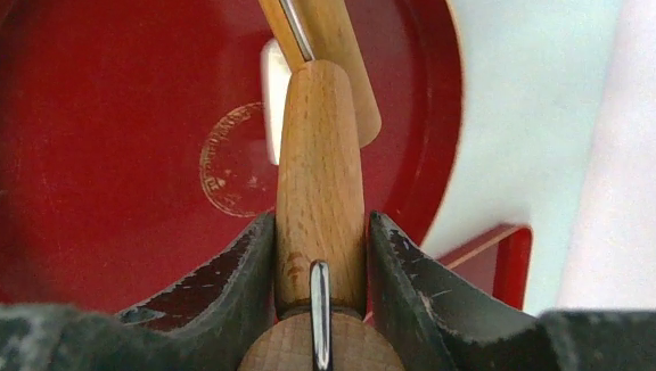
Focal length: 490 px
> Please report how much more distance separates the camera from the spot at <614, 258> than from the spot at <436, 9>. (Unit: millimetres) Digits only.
249
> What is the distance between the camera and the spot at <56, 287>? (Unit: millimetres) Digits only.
244
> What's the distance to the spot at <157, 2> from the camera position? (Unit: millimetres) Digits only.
222
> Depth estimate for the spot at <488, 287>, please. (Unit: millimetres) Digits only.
518
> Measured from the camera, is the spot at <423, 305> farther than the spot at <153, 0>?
No
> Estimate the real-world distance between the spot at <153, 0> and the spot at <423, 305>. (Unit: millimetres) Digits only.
200
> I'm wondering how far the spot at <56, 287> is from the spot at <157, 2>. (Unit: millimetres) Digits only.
148
